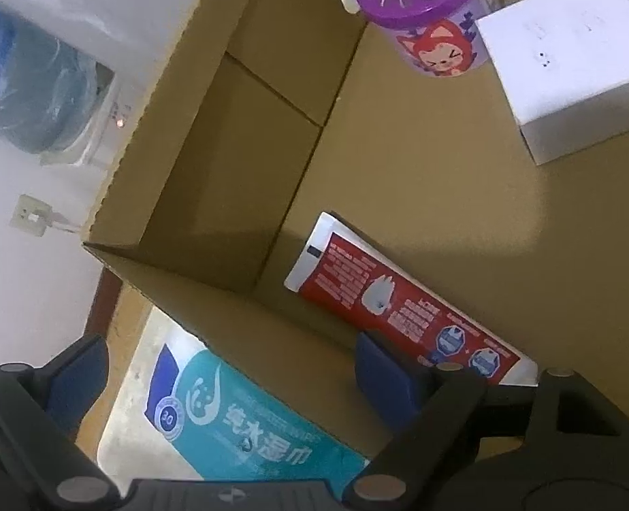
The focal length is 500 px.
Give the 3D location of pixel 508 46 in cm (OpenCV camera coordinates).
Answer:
(9.0, -9.1, 20.2)

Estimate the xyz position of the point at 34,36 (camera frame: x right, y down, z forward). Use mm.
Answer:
(-525, -420, 791)

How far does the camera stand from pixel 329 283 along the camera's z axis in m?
0.263

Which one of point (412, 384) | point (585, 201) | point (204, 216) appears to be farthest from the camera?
point (204, 216)

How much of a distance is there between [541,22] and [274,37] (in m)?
0.150

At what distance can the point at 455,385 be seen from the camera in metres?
0.090

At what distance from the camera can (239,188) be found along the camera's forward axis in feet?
0.919

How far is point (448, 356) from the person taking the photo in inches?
8.67

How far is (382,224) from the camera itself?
0.884ft

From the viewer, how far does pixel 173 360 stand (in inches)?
9.31

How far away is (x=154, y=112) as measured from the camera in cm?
23.4

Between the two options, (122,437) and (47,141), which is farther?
(47,141)

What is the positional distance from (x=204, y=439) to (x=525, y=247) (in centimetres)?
17.0

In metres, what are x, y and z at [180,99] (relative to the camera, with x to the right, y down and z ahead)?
(-0.067, -0.079, 0.242)

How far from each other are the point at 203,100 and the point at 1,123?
853mm

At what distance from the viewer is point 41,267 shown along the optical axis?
3.781 ft

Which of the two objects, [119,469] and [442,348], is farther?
[119,469]

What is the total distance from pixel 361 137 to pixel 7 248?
109.2 centimetres

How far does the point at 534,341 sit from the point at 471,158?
0.317 feet

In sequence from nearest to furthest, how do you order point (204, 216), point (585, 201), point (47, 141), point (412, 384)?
point (412, 384) → point (585, 201) → point (204, 216) → point (47, 141)

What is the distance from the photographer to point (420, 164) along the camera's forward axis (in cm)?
26.5

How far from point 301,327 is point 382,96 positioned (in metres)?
0.143
